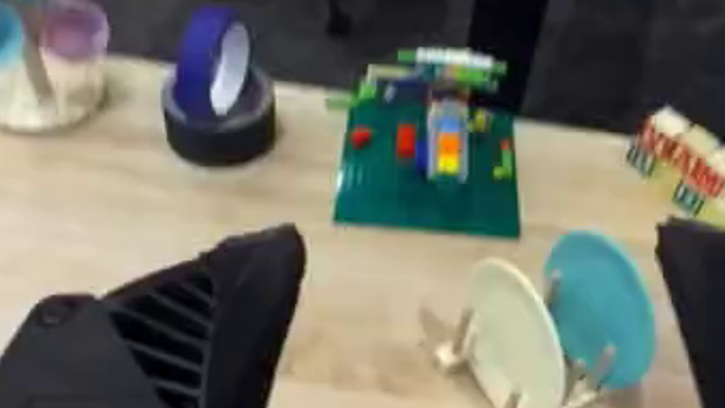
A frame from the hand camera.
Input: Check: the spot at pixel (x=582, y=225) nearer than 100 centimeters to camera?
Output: yes
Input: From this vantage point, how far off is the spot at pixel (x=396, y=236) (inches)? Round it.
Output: roughly 26 inches
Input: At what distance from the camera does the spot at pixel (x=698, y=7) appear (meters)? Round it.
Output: roughly 2.50 meters
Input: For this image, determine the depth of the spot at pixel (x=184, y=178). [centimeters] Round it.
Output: roughly 69 centimeters
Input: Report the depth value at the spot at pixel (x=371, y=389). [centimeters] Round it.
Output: roughly 56 centimeters
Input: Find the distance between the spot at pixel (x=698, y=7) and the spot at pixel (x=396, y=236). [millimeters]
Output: roughly 2261 millimeters
